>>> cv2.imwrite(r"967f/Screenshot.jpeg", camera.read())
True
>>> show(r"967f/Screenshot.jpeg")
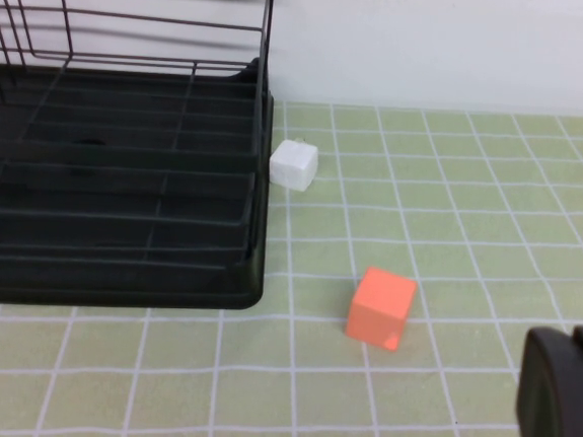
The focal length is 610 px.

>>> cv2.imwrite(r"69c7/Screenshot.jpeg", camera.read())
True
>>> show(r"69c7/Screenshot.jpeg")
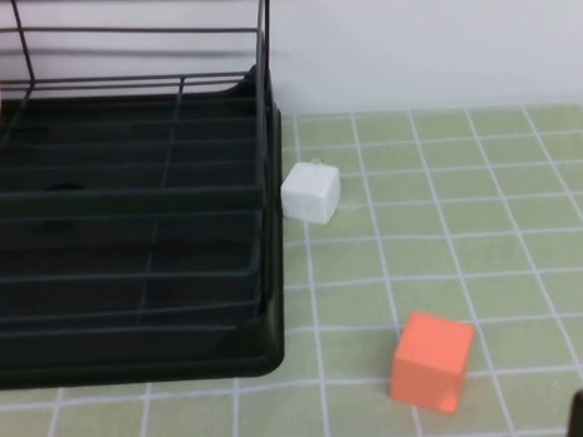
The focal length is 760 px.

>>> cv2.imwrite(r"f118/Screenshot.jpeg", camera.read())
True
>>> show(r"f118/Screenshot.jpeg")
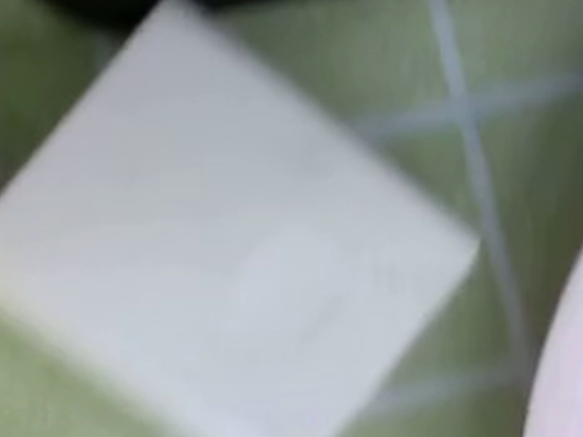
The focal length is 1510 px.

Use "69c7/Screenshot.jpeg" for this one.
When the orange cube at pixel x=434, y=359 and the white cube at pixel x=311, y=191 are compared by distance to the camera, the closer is the orange cube.
